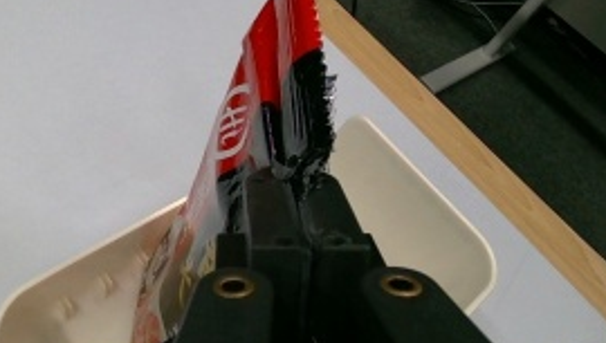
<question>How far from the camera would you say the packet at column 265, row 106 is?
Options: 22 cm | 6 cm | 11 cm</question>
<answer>11 cm</answer>
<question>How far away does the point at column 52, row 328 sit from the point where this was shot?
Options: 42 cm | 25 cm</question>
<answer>25 cm</answer>
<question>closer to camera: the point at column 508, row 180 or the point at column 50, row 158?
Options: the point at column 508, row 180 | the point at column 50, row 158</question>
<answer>the point at column 50, row 158</answer>
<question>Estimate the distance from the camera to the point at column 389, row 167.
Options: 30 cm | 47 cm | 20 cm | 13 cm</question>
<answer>30 cm</answer>
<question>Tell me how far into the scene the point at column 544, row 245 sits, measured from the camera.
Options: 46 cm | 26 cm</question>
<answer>46 cm</answer>
